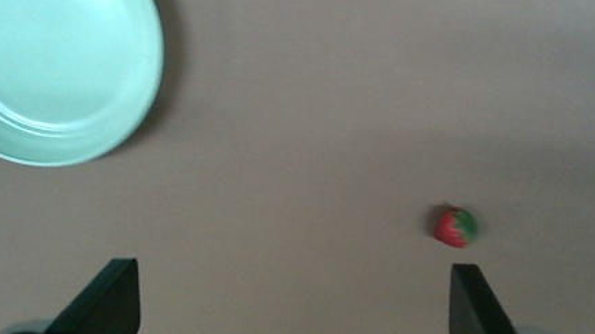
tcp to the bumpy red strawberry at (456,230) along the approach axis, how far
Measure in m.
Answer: 0.250
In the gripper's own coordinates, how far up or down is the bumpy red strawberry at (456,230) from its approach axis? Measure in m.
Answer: down: 0.070
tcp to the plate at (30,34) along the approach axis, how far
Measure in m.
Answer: 0.263
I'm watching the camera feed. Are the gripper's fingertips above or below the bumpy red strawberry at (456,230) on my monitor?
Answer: below
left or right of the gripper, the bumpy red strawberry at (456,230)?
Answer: right
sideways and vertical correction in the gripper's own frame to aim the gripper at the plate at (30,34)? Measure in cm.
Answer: left: 22.7; up: 8.5
